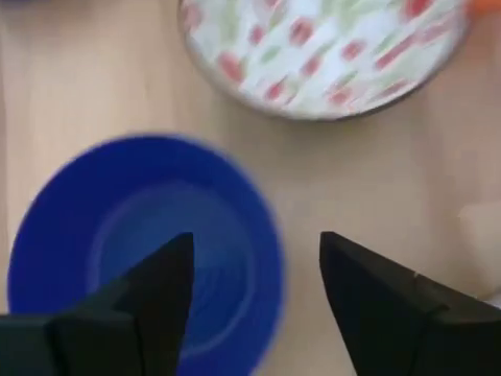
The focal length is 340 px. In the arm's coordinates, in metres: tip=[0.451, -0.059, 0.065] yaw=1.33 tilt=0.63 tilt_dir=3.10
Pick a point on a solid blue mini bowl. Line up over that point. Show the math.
Solid blue mini bowl: pixel (148, 188)
Going straight down, the gripper lands at: (268, 263)
Gap right in the picture: about -0.065 m
Gap up in the picture: about 0.041 m
Picture right, in the arm's axes = (cos(yaw), sin(yaw)) = (cos(1.33), sin(1.33)) = (0.238, 0.971)
Picture up, in the arm's axes = (-sin(yaw), cos(yaw)) = (-0.971, 0.238)
Move = gap right * picture right + gap up * picture up = -0.065 * (0.238, 0.971) + 0.041 * (-0.971, 0.238) = (-0.055, -0.053) m
New position = tip + move = (0.451, -0.059) + (-0.055, -0.053) = (0.396, -0.112) m
Length of the move = sqrt((-0.055)^2 + (-0.053)^2) = 0.076 m
Lined up before the move (within 0.02 m)? 0.076 >= 0.02, so no
